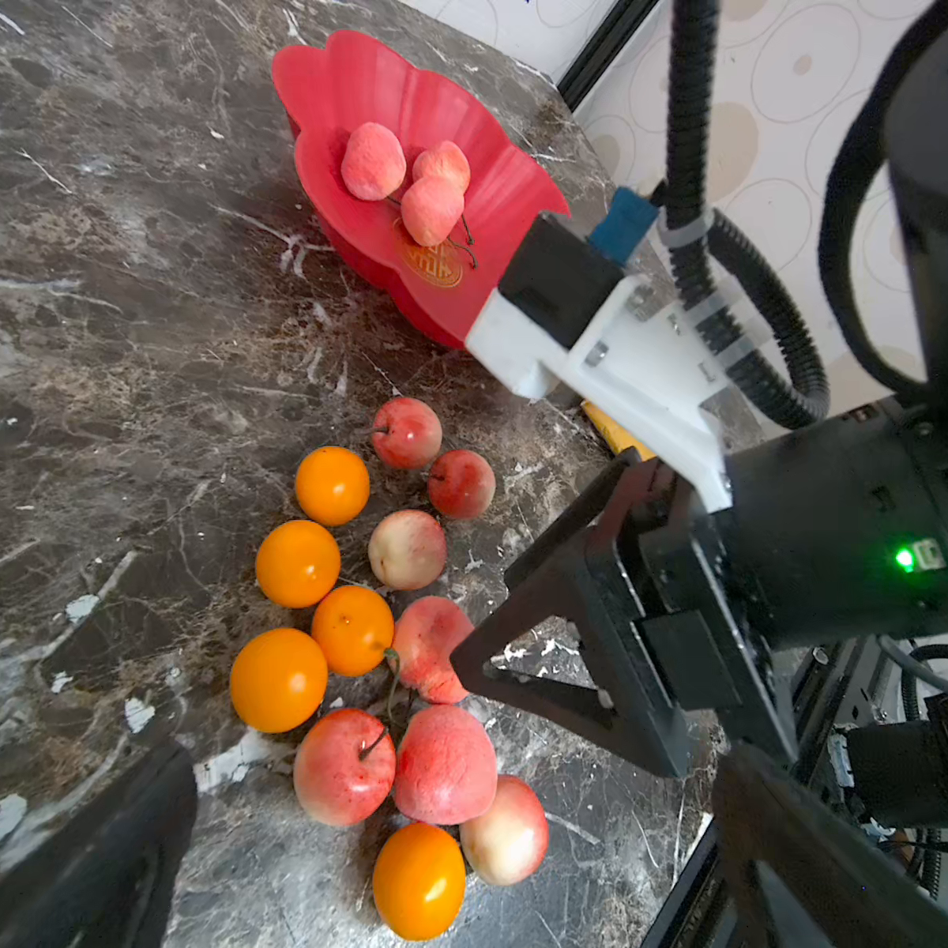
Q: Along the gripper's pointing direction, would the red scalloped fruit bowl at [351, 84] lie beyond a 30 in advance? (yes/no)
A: no
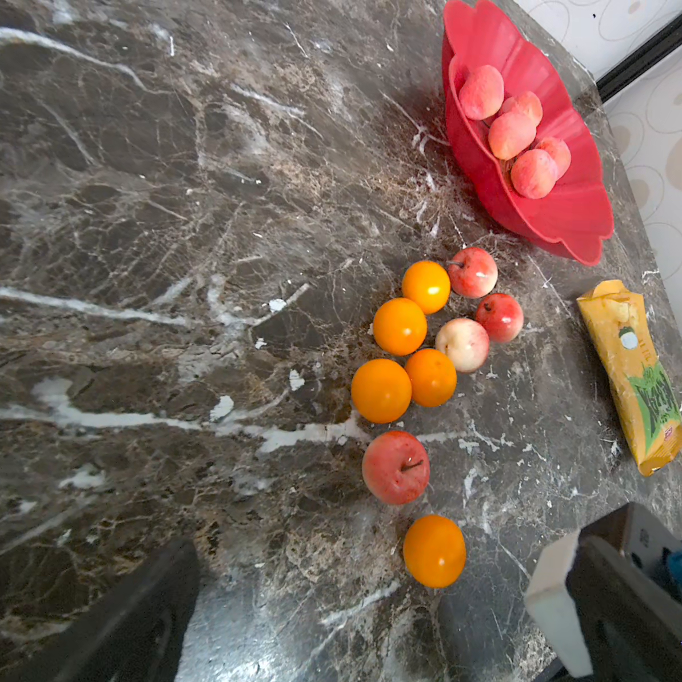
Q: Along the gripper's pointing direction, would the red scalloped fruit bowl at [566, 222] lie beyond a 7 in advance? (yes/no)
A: yes
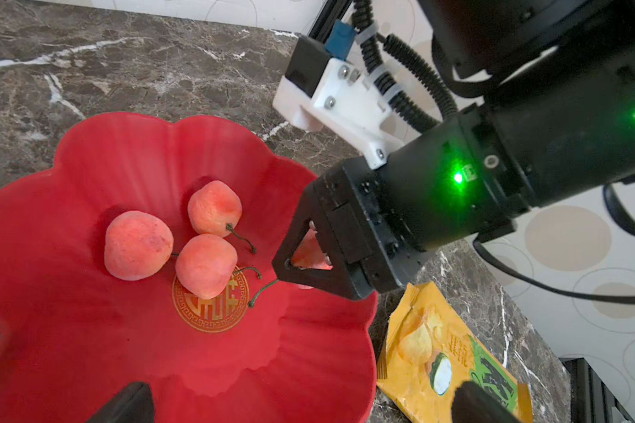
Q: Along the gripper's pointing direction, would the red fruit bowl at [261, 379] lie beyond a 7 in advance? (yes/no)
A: no
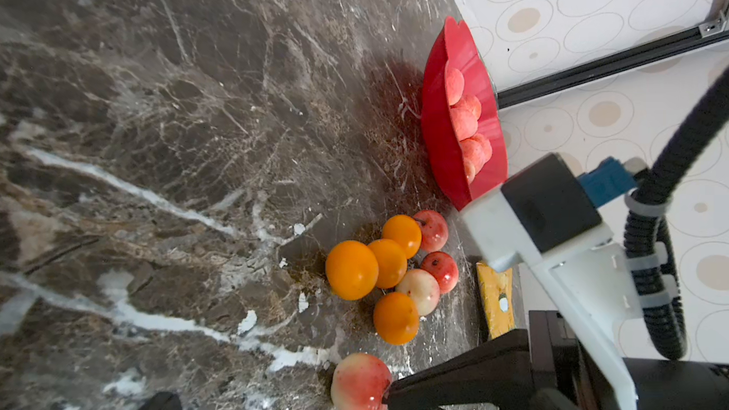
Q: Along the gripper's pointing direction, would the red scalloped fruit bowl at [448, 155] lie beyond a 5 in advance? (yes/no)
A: yes
